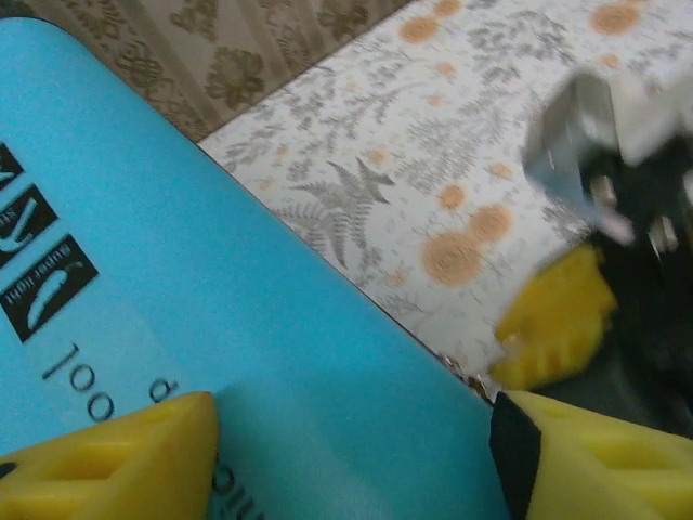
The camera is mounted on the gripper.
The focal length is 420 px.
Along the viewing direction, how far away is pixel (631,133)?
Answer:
~0.099 metres.
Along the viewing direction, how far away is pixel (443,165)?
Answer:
~0.362 metres.
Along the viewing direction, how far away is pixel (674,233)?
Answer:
~0.111 metres.
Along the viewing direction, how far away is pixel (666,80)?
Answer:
~0.346 metres.
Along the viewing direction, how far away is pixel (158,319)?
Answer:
~0.109 metres.
